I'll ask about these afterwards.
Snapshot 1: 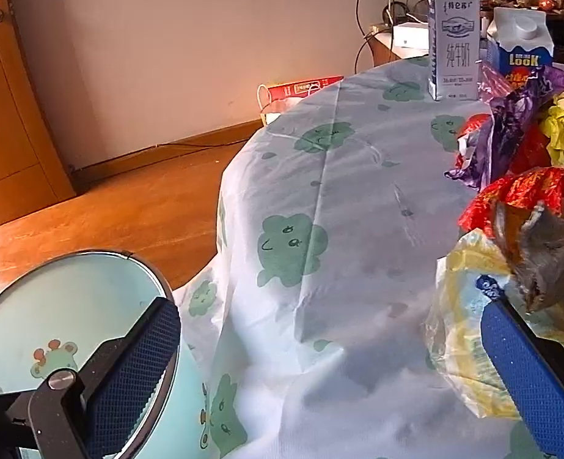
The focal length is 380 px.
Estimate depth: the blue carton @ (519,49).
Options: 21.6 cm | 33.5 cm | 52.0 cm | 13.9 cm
33.5 cm
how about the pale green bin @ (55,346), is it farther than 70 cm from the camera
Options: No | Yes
No
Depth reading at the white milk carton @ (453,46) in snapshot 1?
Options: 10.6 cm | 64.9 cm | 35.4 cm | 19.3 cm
35.4 cm
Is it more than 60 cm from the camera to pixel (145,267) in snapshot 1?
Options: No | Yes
No
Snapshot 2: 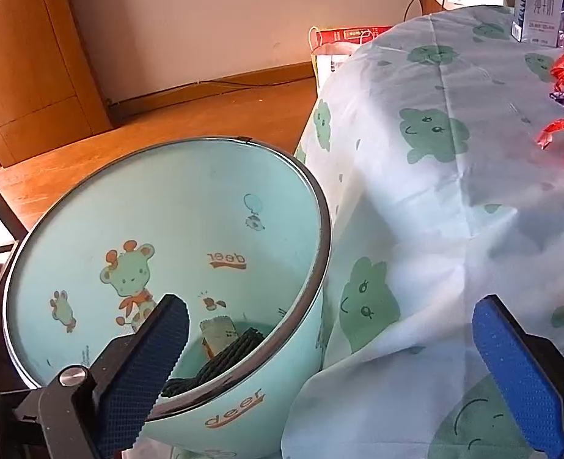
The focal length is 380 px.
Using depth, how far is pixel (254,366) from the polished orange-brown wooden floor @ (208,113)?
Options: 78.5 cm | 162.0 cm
162.0 cm
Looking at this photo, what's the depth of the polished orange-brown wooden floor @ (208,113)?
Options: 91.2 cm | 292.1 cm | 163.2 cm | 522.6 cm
163.2 cm
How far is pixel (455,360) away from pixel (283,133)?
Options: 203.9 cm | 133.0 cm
133.0 cm
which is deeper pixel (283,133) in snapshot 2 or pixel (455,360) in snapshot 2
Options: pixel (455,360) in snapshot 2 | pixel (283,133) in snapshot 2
pixel (283,133) in snapshot 2
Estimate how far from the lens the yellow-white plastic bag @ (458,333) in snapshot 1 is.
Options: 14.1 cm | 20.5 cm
14.1 cm
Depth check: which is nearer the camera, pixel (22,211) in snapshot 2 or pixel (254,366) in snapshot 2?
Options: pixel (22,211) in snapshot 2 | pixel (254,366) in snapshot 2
pixel (254,366) in snapshot 2
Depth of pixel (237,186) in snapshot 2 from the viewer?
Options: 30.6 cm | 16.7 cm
30.6 cm
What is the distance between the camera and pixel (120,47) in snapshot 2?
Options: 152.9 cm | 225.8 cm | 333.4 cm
152.9 cm
